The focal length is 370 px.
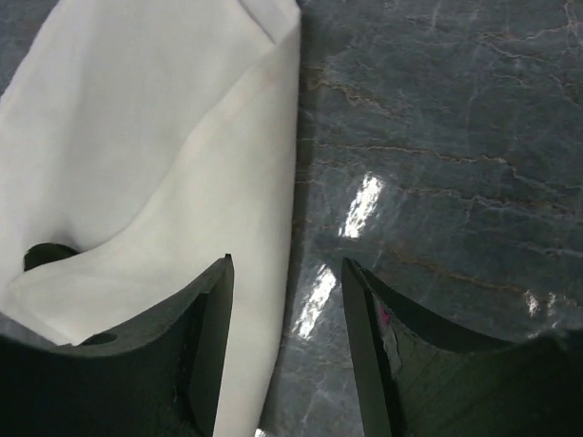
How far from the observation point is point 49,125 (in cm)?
28.7

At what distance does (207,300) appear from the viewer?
0.337ft

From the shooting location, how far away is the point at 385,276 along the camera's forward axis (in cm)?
16.5

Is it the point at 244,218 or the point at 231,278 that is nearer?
the point at 231,278

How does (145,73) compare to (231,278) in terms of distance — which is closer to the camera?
(231,278)

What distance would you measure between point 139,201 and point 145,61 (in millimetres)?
89

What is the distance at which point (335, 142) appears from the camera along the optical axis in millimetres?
174

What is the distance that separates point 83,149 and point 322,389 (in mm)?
230

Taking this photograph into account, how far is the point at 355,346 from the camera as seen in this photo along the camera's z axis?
0.12 metres

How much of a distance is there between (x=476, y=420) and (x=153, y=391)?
2.00 inches

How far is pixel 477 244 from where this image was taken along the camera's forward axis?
14.7 centimetres

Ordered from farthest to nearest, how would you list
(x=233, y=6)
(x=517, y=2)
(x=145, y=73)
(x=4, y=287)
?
(x=4, y=287)
(x=145, y=73)
(x=233, y=6)
(x=517, y=2)

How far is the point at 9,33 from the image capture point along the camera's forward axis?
0.32 m

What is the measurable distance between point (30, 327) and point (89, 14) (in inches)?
9.64

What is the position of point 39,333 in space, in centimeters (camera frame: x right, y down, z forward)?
(-20.0, 9.2, 29.2)

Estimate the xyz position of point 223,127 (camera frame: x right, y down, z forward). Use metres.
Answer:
(-0.034, -0.045, 0.184)

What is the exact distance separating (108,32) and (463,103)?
0.23m

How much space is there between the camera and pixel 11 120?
0.32m

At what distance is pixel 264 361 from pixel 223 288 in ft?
0.28

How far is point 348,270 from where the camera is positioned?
0.14m

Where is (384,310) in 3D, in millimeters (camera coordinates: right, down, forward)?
(23, 23, 93)

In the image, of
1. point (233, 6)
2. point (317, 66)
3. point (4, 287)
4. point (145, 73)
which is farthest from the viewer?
point (4, 287)

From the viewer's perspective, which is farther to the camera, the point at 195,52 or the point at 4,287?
the point at 4,287
